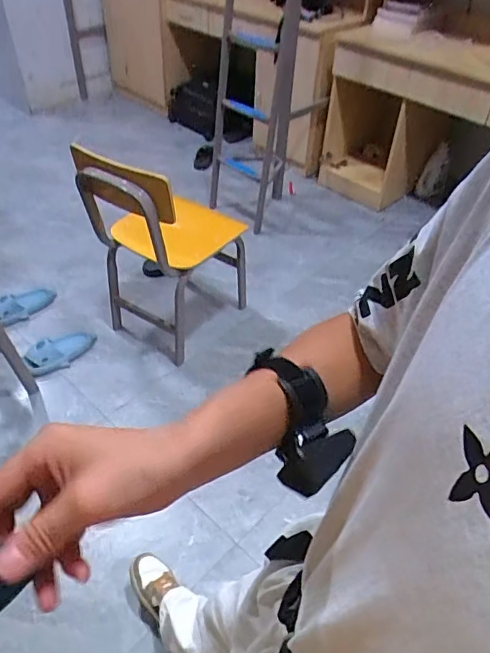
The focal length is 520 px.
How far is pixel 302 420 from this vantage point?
0.40 meters

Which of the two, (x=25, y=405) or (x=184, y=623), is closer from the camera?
(x=184, y=623)

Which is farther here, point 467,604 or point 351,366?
point 351,366

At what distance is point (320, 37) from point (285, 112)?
0.34 meters

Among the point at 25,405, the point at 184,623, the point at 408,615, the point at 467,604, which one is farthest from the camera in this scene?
the point at 25,405

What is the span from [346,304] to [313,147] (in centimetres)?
84.6

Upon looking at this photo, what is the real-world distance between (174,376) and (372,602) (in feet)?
5.10

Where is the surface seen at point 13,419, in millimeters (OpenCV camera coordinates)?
(-736, 295, 1660)

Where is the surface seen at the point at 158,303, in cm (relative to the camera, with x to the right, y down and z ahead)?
(-34.1, -8.9, 205.9)

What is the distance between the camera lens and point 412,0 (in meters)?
2.15

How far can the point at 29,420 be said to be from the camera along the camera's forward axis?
5.502ft

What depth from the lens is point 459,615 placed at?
0.21 meters

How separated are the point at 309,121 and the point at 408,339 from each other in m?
2.27

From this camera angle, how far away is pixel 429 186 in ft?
8.32

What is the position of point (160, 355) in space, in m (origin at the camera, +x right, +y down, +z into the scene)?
(-0.292, 0.101, 1.808)

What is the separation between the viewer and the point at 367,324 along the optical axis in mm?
422

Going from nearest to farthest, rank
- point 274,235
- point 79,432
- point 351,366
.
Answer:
point 79,432 → point 351,366 → point 274,235

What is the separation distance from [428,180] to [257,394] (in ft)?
7.99

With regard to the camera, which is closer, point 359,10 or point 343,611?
point 343,611

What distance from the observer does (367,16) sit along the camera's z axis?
223.9cm

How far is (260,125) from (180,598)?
2.07m

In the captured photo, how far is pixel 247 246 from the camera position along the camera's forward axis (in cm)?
218.4

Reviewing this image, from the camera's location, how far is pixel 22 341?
186.9 centimetres
